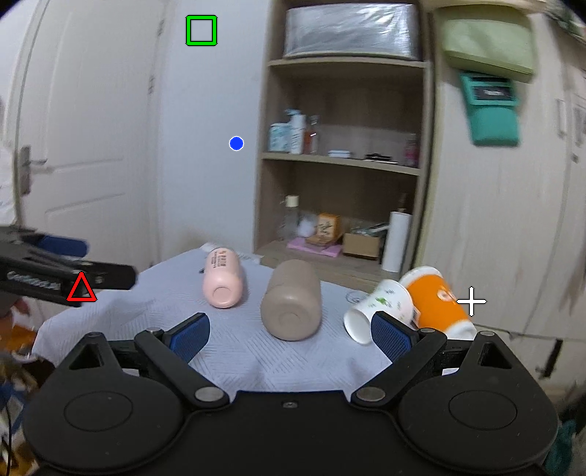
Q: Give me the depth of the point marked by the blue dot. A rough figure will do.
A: Estimated at 122 cm.
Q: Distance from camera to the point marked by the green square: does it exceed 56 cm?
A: Yes.
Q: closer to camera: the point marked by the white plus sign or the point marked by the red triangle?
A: The point marked by the red triangle is closest.
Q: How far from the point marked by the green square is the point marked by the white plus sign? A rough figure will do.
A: 173 cm or so.
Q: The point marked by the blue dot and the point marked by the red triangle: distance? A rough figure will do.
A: Roughly 123 cm in a straight line.
